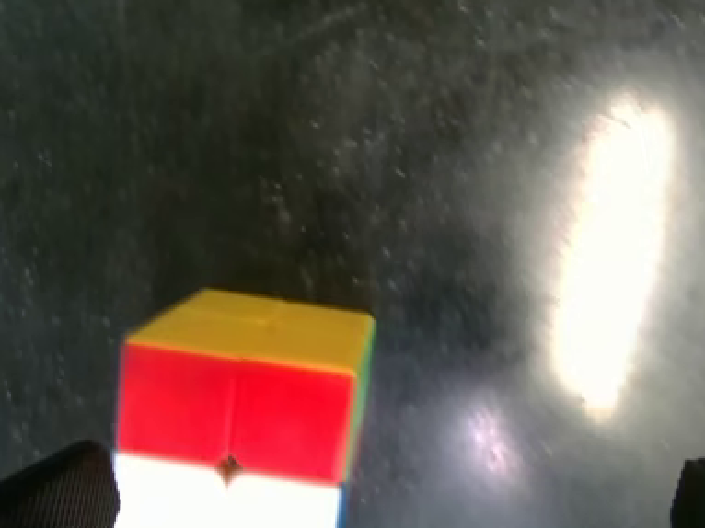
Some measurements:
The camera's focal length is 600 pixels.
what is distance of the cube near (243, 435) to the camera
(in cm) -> 13.2 cm
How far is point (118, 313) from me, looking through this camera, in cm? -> 18.7 cm
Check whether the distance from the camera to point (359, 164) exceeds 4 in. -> Yes
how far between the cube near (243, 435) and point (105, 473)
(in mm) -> 39 mm
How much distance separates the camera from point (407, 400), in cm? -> 18.1 cm
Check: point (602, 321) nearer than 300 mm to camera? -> Yes
